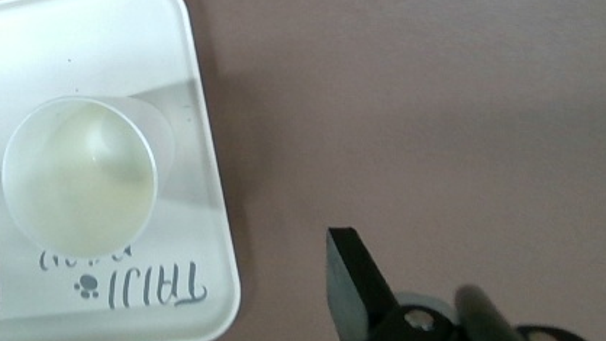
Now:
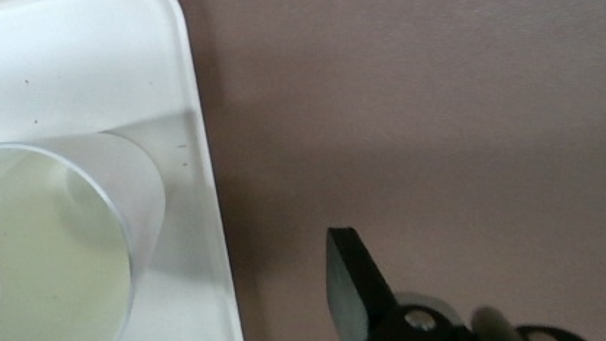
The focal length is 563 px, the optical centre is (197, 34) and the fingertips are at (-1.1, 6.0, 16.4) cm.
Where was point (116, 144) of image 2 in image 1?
[138, 105]
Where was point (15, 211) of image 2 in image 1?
[66, 153]
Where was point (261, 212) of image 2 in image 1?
[246, 154]
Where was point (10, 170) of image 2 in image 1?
[64, 121]
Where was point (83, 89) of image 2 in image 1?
[112, 65]
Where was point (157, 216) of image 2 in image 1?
[168, 159]
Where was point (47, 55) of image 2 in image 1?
[84, 41]
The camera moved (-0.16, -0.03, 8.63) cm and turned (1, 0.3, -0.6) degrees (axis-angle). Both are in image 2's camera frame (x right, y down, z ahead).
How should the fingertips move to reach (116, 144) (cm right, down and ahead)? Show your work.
Match in image 1: (138, 105)
Lens distortion: small
Without the rotation = (138, 105) rotated by (-1, -0.3, 0.6) degrees = (134, 114)
Parallax in y = 114 - 144 = -30 px
Pixels from centre = 114 - 34 = 80 px
Depth = (focal length × move down - pixels from centre × move ahead) / parallax = (563 × (-0.03) - 80 × 8.63) / (-30) = (-16.89 - 690.4) / (-30) = -707.29 / (-30) = 23.6 cm
Right of the camera = (x - centre x) × depth / focal length = (116 - 197) × 23.6 / 563 = -3.4 cm
Down from the camera = (y - centre y) × depth / focal length = (144 - 34) × 23.6 / 563 = 4.6 cm
From the fingertips = (right, down, depth) - fingertips = (-3.4, 4.6, 23.6) - (-1.1, 6.0, 16.4) = (-2.3, -1.4, 7.2) cm
Between the fingers? no
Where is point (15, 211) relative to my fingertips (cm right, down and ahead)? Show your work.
Match in image 1: (66, 153)
Lens distortion: small
Without the rotation = (66, 153) rotated by (-1, -0.3, 0.6) degrees = (61, 162)
Parallax in y = 162 - 211 = -49 px
Pixels from centre = 162 - 34 = 128 px
Depth = (focal length × move down - pixels from centre × move ahead) / parallax = (563 × (-0.03) - 128 × 8.63) / (-49) = (-16.89 - 1104.64) / (-49) = -1121.53 / (-49) = 22.9 cm
Right of the camera = (x - centre x) × depth / focal length = (15 - 197) × 22.9 / 563 = -7.4 cm
Down from the camera = (y - centre y) × depth / focal length = (211 - 34) × 22.9 / 563 = 7.2 cm
From the fingertips = (right, down, depth) - fingertips = (-7.4, 7.2, 22.9) - (-1.1, 6.0, 16.4) = (-6.3, 1.2, 6.5) cm
Between the fingers? no
